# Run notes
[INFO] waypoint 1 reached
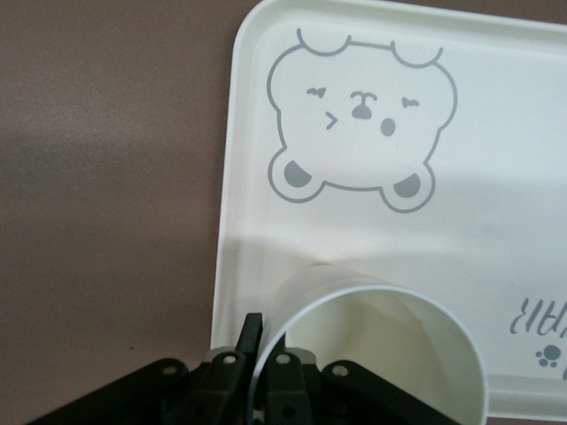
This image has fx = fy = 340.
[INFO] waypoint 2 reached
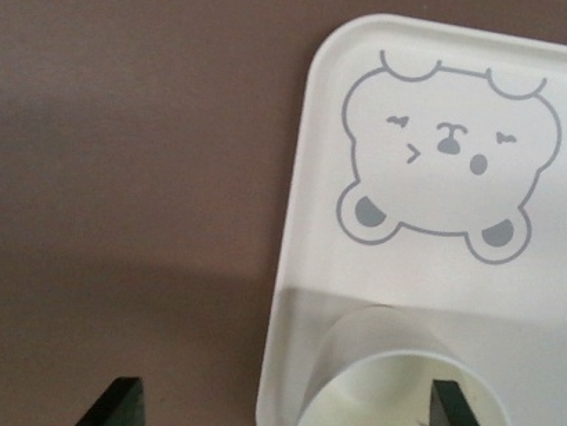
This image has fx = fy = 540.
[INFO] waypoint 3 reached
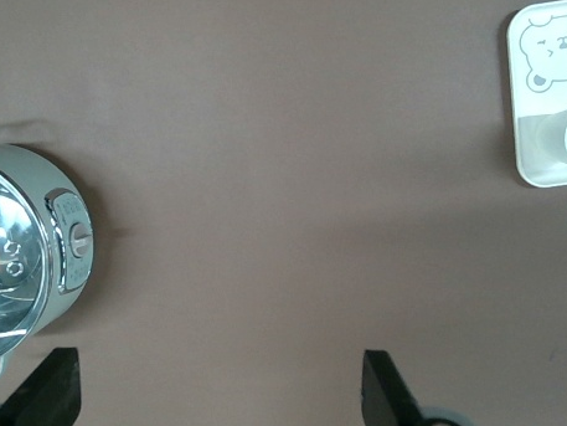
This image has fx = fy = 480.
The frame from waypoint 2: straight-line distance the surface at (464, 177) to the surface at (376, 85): 6.0 cm
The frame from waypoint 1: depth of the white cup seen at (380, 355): 18.3 cm
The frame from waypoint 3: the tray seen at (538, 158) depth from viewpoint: 61.7 cm
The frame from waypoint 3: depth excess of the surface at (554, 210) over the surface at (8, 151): 8.9 cm
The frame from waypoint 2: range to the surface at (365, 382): 26.2 cm
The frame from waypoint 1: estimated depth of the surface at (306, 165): 18.8 cm
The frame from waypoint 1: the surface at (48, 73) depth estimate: 17.8 cm
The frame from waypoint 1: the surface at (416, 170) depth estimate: 19.1 cm
